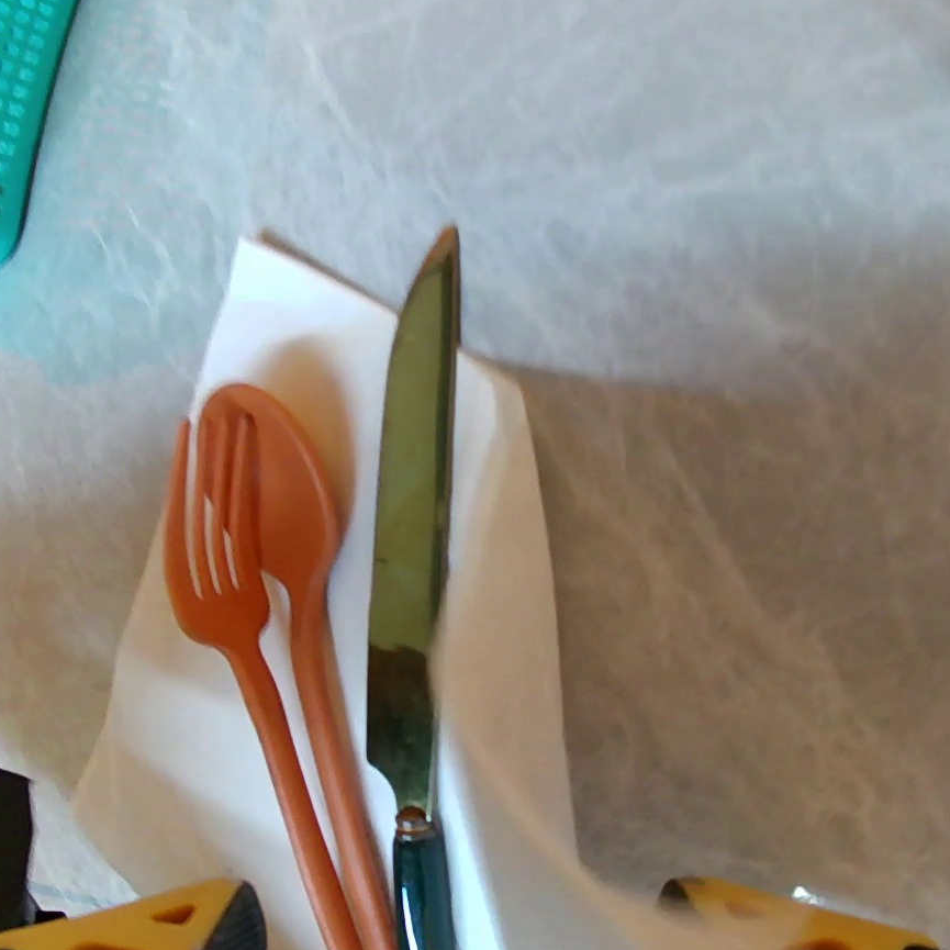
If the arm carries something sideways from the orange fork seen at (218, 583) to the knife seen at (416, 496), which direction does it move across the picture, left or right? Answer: Right
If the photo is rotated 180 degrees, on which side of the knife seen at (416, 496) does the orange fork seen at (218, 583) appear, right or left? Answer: Right
